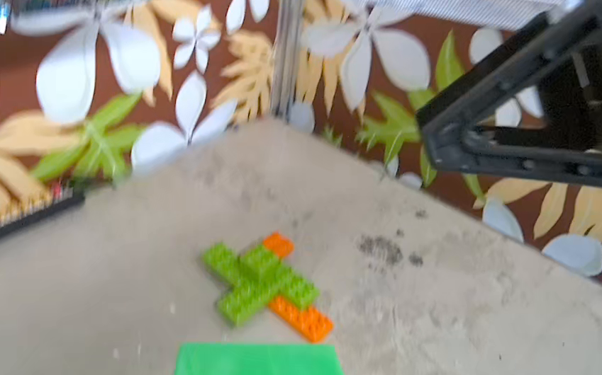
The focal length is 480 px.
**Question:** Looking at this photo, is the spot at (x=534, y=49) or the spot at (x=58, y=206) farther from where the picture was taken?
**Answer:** the spot at (x=58, y=206)

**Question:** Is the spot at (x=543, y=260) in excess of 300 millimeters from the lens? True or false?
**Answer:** true

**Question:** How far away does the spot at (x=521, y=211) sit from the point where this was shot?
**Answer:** 747 millimeters

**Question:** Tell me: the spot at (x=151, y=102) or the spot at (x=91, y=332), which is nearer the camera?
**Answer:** the spot at (x=91, y=332)

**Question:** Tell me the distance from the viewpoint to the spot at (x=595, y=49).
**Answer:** 153 millimeters

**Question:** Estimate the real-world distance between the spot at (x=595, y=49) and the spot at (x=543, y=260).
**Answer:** 572 millimeters

